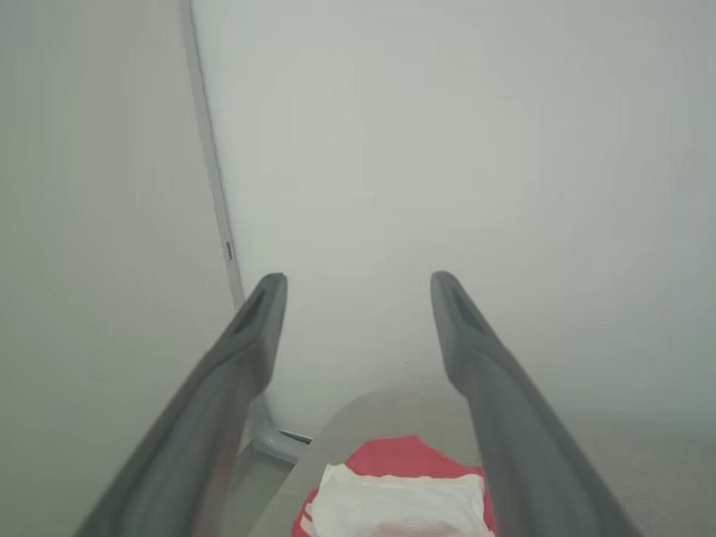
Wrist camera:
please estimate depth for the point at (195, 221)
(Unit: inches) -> About 25.9 in
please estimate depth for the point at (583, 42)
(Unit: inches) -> About 16.2 in
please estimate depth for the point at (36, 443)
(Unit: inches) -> About 17.9 in
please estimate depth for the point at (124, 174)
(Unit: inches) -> About 21.3 in
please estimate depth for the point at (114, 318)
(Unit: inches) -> About 21.3 in
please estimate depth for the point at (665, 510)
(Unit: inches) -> About 11.2 in
